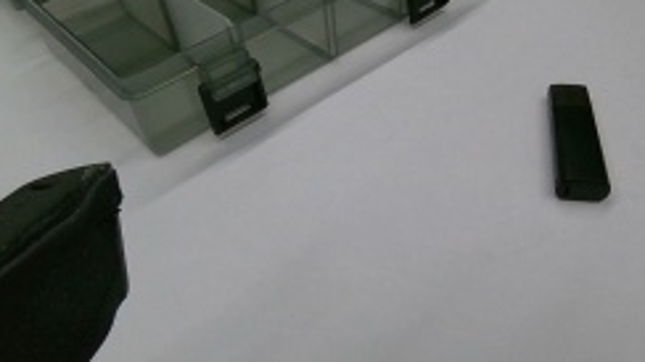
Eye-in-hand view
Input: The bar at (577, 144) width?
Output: Approximately 17 mm.
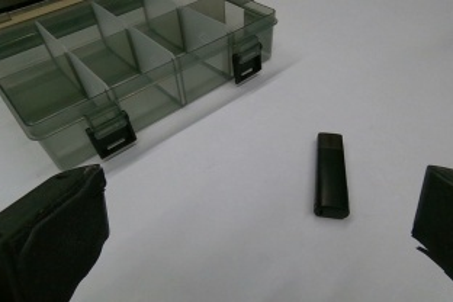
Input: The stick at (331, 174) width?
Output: Approximately 18 mm.
